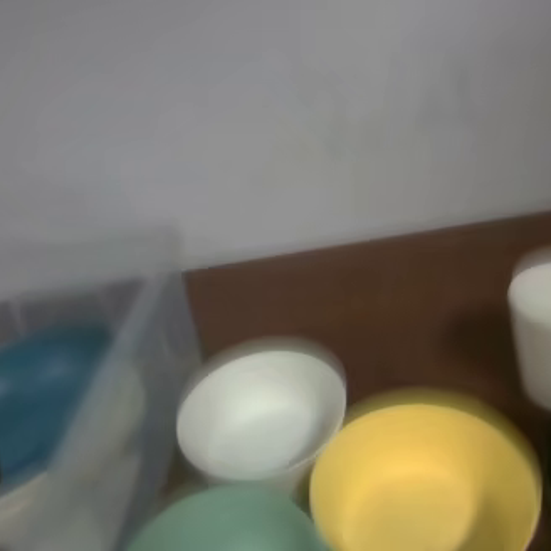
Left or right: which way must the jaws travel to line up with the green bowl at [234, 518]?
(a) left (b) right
a
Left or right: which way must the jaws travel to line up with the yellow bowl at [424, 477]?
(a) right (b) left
a
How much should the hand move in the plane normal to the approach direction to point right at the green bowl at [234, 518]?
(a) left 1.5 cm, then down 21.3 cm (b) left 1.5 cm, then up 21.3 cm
a
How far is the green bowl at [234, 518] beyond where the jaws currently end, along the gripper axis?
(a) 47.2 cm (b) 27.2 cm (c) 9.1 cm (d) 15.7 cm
d
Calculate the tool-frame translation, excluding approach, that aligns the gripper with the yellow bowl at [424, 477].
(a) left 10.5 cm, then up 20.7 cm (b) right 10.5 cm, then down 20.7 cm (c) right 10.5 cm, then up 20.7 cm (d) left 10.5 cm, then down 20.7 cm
b
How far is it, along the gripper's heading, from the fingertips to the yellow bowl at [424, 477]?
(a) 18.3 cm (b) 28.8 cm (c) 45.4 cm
a
